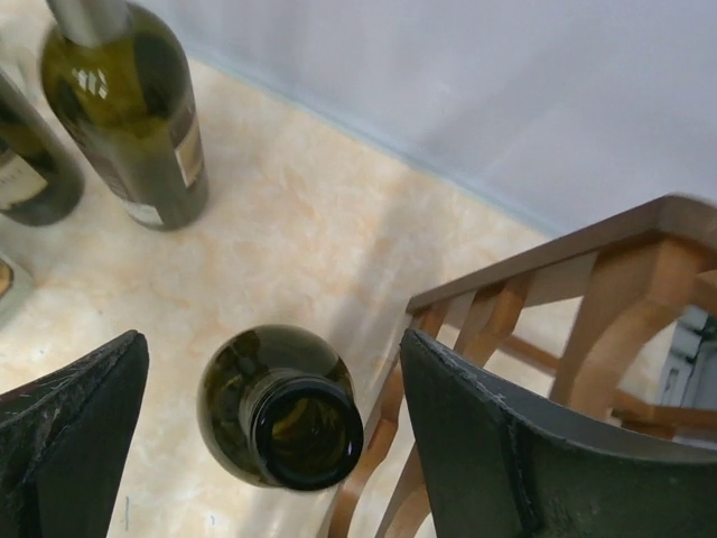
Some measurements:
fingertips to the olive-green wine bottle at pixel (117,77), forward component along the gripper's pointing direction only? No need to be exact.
About 13 cm along the axis.

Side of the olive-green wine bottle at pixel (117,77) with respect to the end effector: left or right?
I'd say left.

